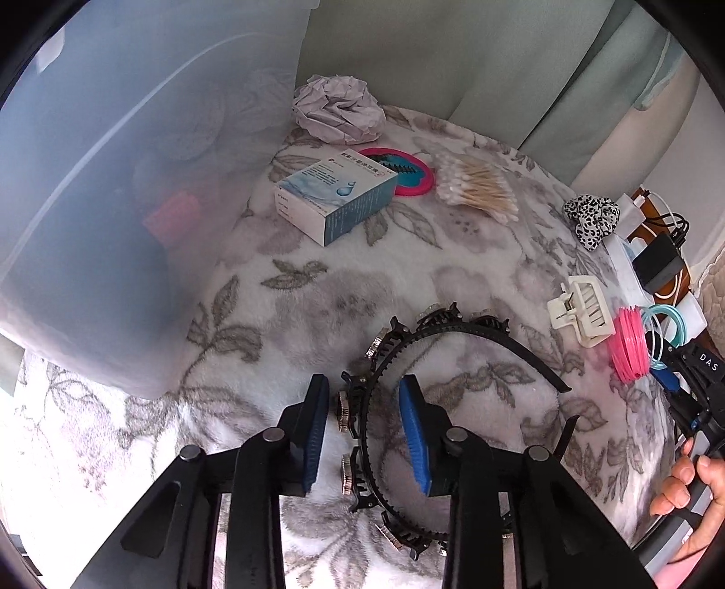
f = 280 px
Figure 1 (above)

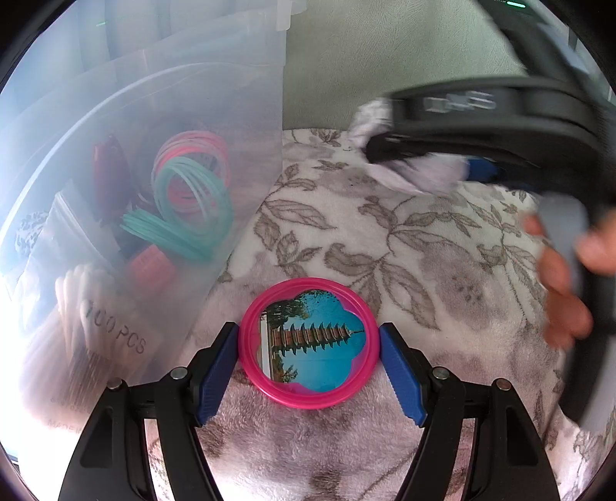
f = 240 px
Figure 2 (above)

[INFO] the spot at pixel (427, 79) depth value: 20 centimetres
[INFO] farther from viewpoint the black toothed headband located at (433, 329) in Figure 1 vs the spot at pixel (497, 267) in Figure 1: The spot at pixel (497, 267) in Figure 1
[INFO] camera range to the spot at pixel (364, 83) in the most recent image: 23 centimetres
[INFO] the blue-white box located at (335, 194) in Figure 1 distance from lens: 15 centimetres
